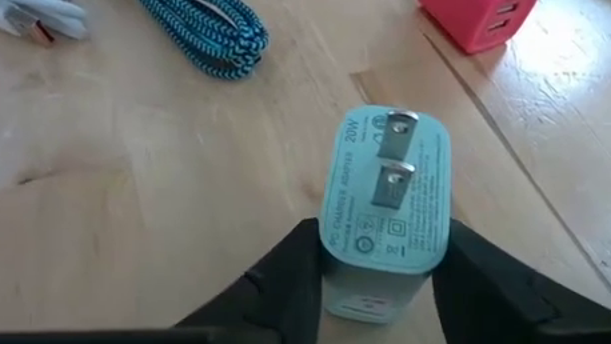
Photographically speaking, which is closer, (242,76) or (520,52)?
(242,76)

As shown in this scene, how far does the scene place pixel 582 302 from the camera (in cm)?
6.2

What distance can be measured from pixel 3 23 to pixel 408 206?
0.169 metres

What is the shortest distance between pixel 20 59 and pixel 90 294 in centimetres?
10.1

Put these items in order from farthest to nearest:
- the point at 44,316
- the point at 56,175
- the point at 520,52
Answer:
the point at 520,52
the point at 56,175
the point at 44,316

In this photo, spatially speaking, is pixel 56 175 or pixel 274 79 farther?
pixel 274 79

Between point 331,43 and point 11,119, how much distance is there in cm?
12.3

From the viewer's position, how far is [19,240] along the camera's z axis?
0.137 meters

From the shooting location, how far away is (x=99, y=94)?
0.167 metres

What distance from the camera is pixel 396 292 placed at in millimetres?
102

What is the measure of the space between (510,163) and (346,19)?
9.7 centimetres

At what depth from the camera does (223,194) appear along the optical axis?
149 mm

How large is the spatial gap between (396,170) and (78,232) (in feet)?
0.334

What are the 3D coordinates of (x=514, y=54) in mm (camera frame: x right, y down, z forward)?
(97, -55, 193)

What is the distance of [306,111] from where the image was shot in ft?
0.552

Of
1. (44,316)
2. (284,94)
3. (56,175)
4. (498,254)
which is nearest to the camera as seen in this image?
(498,254)

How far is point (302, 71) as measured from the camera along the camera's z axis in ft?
0.587

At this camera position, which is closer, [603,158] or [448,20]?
[603,158]

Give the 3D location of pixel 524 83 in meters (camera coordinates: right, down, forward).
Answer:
(0.098, -0.040, 0.184)

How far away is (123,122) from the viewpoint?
0.528 feet

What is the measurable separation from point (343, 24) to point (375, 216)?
12.5 cm

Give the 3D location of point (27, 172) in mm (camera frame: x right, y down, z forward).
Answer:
(-90, 0, 149)

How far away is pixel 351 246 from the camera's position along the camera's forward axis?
94 millimetres
